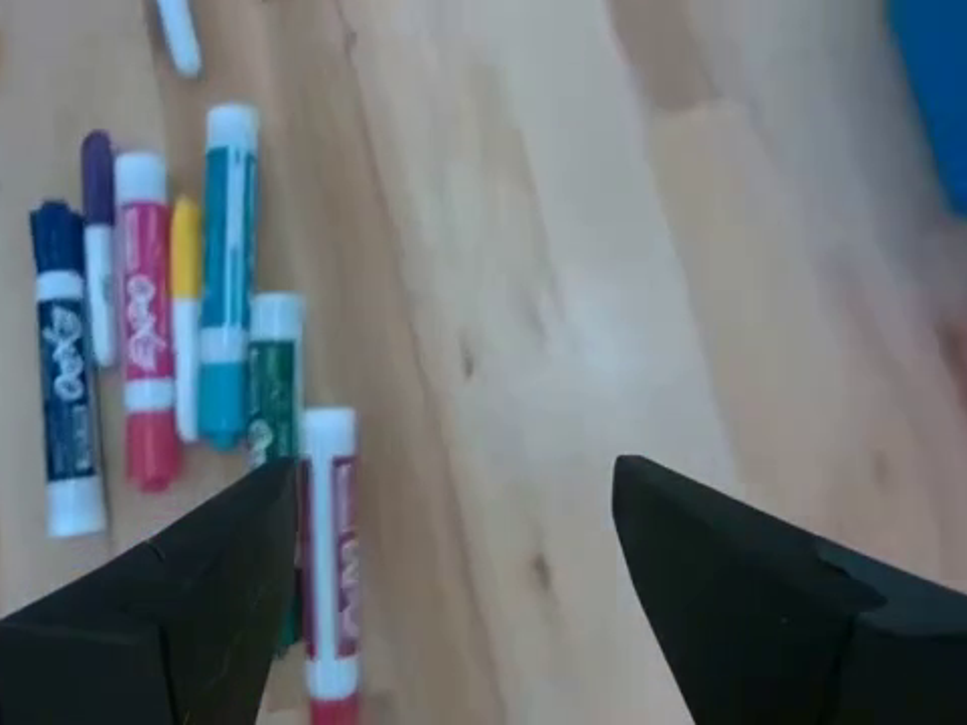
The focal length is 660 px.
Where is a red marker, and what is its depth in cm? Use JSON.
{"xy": [137, 168], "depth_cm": 23.3}
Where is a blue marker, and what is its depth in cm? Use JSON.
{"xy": [232, 119], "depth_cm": 23.2}
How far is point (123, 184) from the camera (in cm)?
23.2
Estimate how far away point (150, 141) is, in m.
0.252
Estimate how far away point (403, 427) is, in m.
0.232
